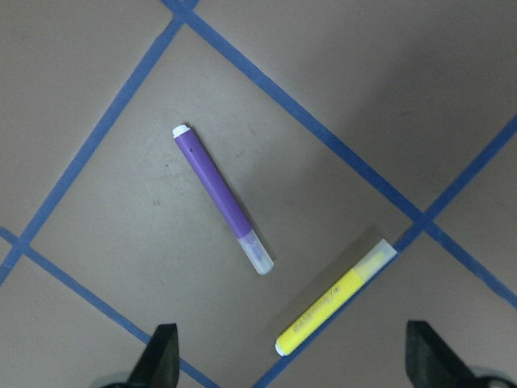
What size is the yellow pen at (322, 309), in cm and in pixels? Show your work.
Real size ≈ 13.2 cm
Edges: (277, 352), (390, 246)
Size in pixels = √((390 - 277)² + (352 - 246)²) = 155 px
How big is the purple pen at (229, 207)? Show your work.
Real size ≈ 13.7 cm
Edges: (178, 126), (269, 271)
Size in pixels = √((269 - 178)² + (271 - 126)²) = 171 px
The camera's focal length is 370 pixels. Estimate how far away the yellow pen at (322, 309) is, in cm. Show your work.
Depth = focal length · real size / size in pixels = 370 · 13.2 / 155 = 31.5 cm
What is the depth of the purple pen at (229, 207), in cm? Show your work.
Depth = focal length · real size / size in pixels = 370 · 13.7 / 171 = 29.6 cm
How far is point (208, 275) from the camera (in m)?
0.322
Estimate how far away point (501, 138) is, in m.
0.284
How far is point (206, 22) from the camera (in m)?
0.274
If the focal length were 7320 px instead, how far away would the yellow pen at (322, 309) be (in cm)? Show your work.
Depth = focal length · real size / size in pixels = 7320 · 13.2 / 155 = 623.4 cm
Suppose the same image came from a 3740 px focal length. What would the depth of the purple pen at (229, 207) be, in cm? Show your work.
Depth = focal length · real size / size in pixels = 3740 · 13.7 / 171 = 299.6 cm
